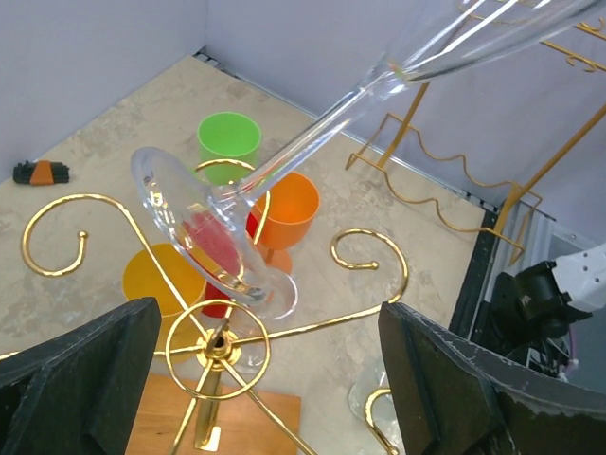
Input: i need the depth for the spot at x=408, y=205
I need it in m.
Output: 0.762 m
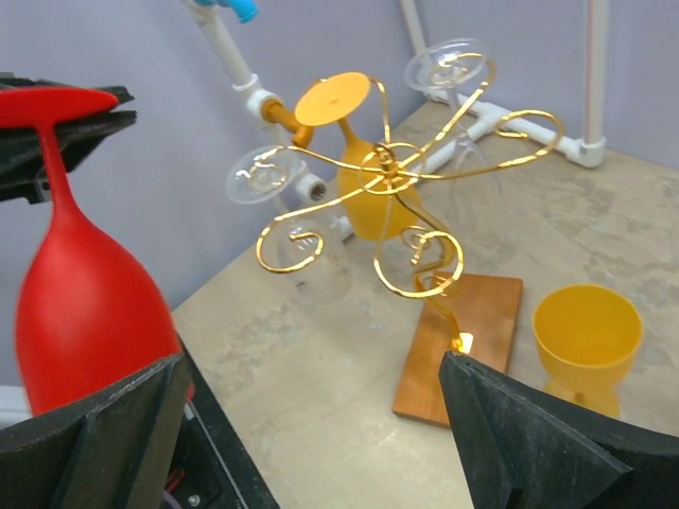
Input: i need the depth for the spot at x=569, y=300
I need it in m.
Output: 0.428 m
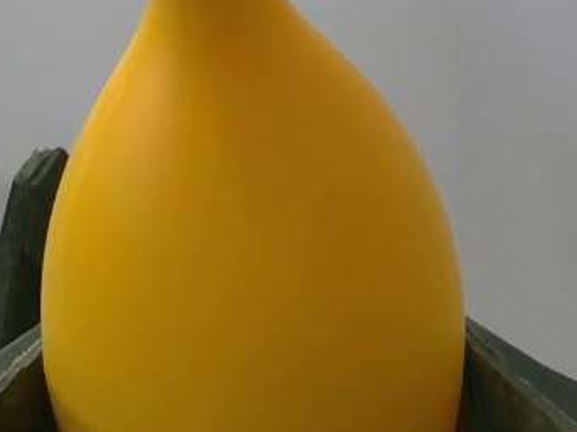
Input: i need the depth for the spot at x=95, y=175
I need it in m.
Output: 0.089 m
